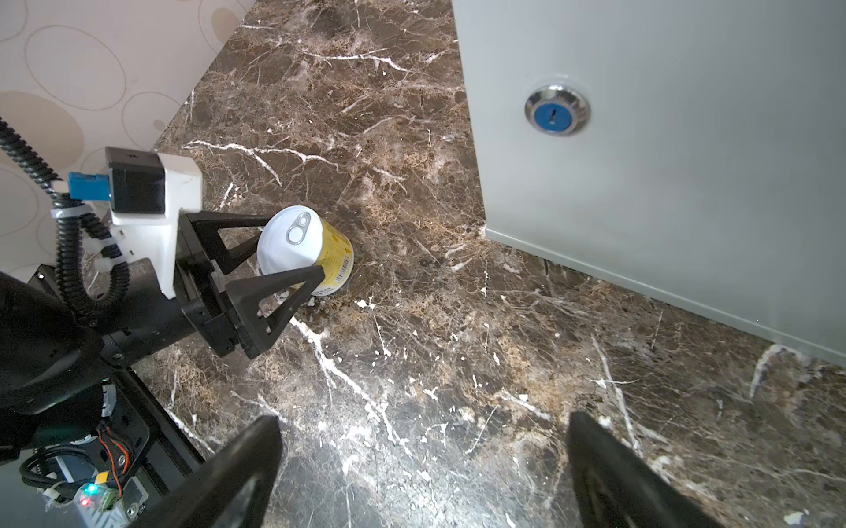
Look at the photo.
**I'm wondering whether the small round lock located at (556, 107) is less wide than 4 centimetres.**
Yes.

**Compute the depth of the small round lock located at (556, 107) in camera coordinates. Answer in a sentence.**
The estimated depth of the small round lock located at (556, 107) from the camera is 12.2 centimetres.

